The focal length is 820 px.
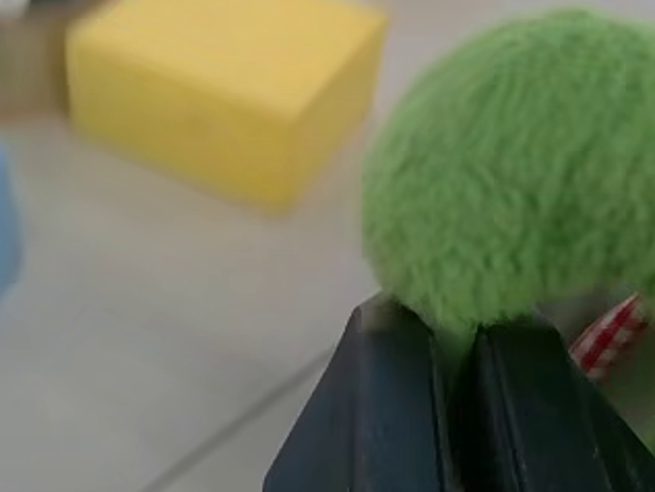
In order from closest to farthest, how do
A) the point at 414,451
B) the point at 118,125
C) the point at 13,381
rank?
the point at 414,451 → the point at 13,381 → the point at 118,125

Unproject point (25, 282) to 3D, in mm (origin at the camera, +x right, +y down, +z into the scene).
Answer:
(-102, 12, 280)

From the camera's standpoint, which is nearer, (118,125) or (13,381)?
(13,381)

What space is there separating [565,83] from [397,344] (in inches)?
1.13

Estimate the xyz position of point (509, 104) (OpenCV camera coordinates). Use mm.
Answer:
(16, -13, 73)

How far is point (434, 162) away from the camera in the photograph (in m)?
0.076

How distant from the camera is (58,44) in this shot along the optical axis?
320 mm

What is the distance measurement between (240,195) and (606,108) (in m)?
0.251

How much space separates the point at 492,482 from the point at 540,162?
29 mm

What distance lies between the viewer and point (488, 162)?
7.4cm

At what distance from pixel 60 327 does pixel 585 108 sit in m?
0.228

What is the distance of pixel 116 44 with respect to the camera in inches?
11.84

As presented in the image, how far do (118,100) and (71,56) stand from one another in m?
0.023

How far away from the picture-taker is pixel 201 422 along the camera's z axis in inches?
9.86

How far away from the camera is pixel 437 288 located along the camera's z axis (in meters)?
0.079

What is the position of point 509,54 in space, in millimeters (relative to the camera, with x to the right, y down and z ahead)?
(17, -18, 74)

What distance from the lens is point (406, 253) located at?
7.9 cm

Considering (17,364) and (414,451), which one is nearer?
(414,451)

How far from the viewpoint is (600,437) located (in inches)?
2.69

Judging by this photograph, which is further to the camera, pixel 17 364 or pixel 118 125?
pixel 118 125

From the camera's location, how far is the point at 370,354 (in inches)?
3.00

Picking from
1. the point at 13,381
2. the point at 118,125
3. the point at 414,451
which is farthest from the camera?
the point at 118,125
